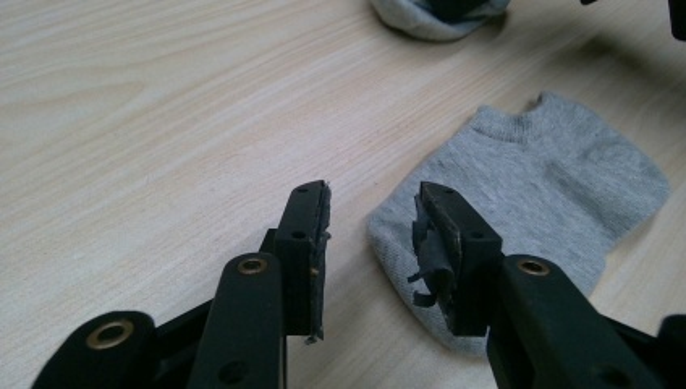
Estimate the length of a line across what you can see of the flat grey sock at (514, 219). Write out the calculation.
Actual span: about 8.1 cm
Endpoints: (441, 146), (588, 293)
Span in pixels = sqrt((588 - 441)^2 + (293 - 146)^2) = 208 px
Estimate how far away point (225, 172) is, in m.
0.143
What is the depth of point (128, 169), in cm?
13.7
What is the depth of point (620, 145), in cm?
16.6
